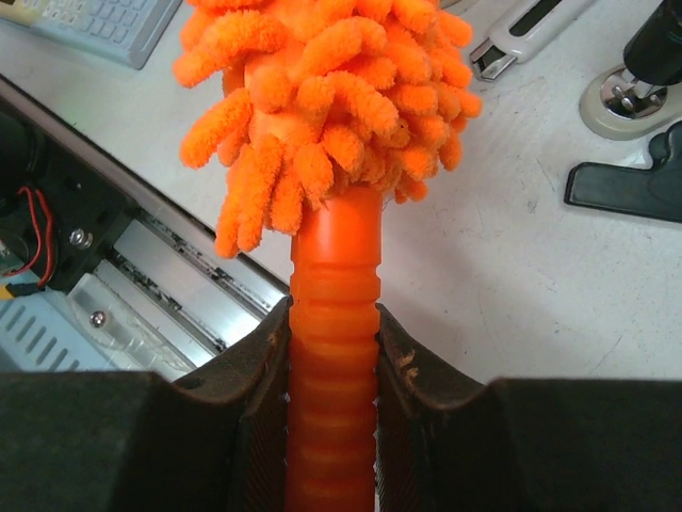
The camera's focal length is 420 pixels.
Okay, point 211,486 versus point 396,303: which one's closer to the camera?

point 211,486

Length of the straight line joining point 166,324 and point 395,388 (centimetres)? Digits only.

19.1

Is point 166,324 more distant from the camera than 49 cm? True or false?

False

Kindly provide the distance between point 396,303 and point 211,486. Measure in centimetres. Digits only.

16.3

